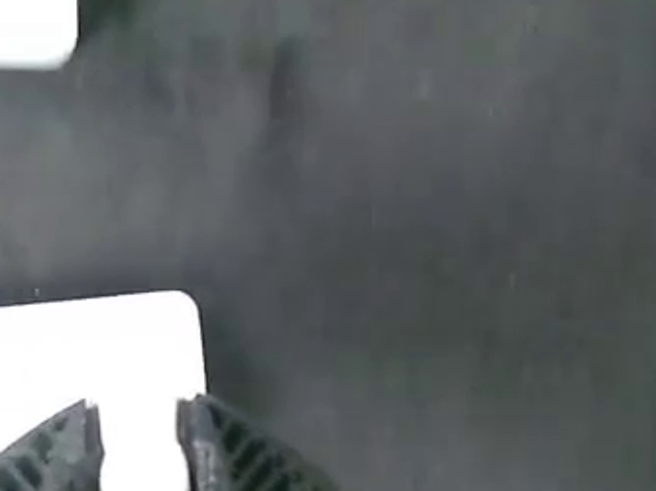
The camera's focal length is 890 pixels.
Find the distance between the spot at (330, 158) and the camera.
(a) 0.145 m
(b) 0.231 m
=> a
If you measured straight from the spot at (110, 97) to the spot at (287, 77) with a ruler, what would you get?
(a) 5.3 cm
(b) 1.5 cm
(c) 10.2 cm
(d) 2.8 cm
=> d
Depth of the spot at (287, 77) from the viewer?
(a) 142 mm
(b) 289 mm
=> a
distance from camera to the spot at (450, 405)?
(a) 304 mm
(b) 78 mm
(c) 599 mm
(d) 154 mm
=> d
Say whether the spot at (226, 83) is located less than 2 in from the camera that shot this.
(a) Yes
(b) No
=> b
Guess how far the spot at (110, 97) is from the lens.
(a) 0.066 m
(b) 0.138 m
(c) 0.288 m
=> b
